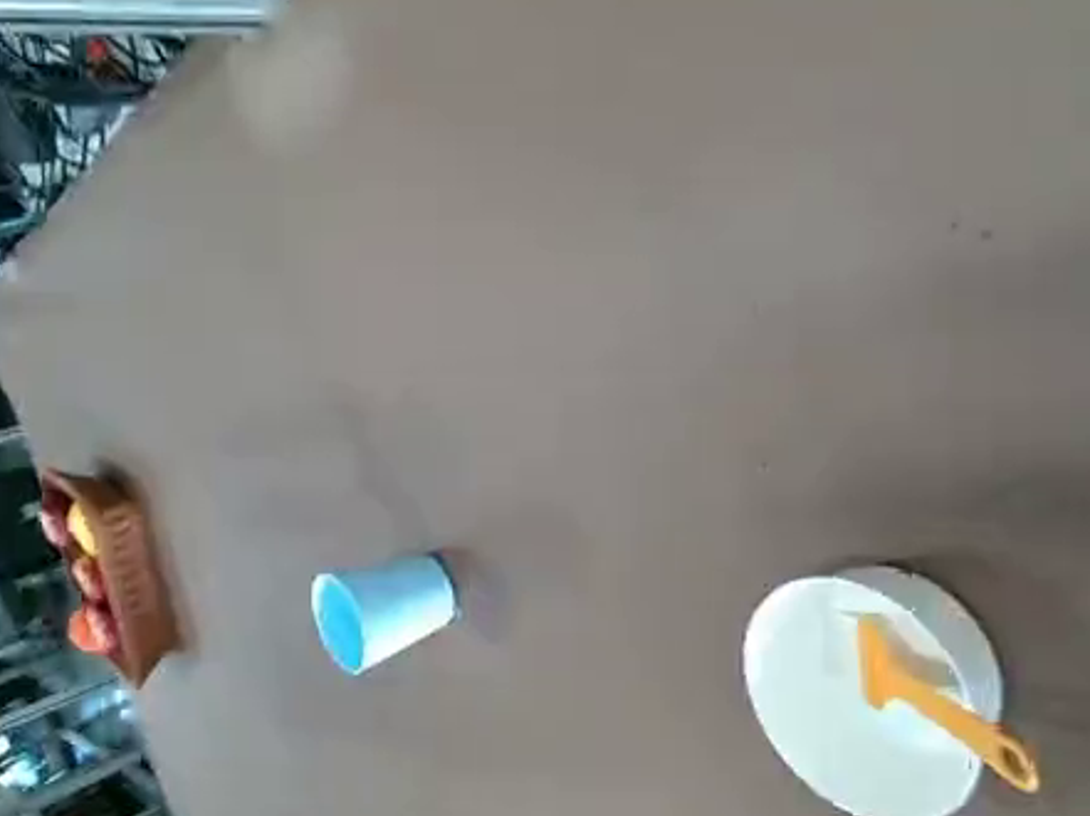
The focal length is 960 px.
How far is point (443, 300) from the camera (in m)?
0.625
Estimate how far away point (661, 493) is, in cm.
53.8
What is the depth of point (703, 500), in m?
0.516
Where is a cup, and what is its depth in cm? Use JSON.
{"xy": [374, 614], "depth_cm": 66.2}
